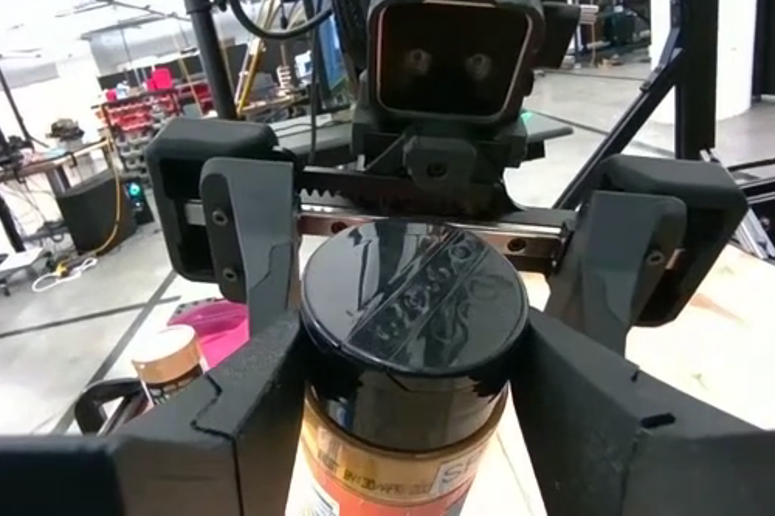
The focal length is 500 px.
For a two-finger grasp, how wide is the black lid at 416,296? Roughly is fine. 4 cm.
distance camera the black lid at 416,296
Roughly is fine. 9 cm.
